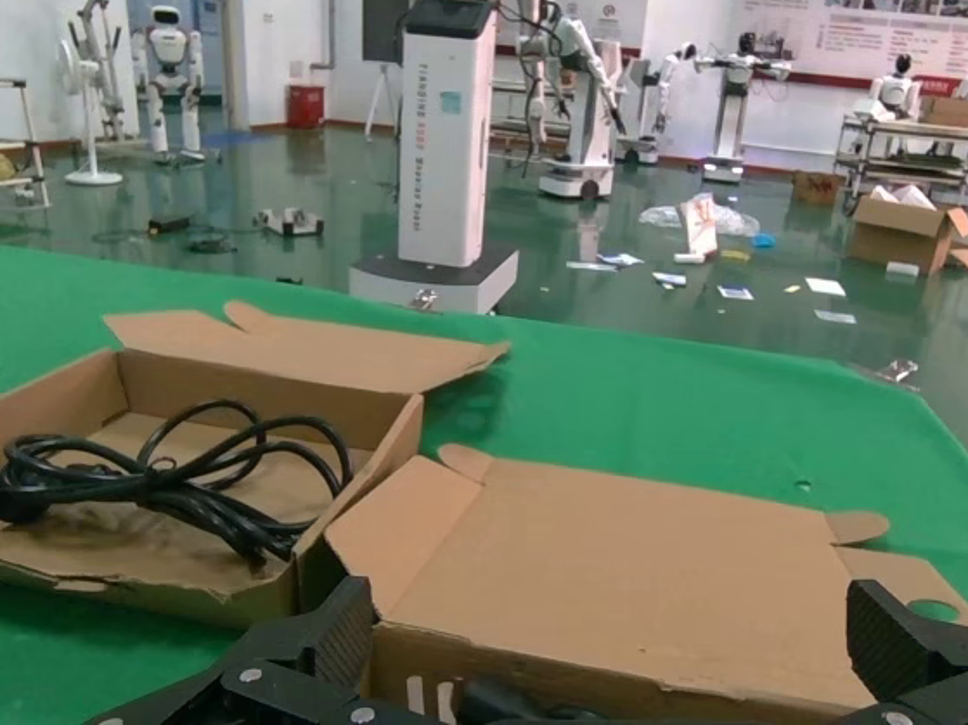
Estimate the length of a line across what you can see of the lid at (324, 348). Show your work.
True size: about 31.0 cm
Endpoints: (106, 316), (475, 371)
Size in the image = sqrt((475 - 106)^2 + (371 - 316)^2) = 373 px
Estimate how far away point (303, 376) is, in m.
0.50
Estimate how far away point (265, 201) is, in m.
4.62
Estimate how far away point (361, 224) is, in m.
4.33
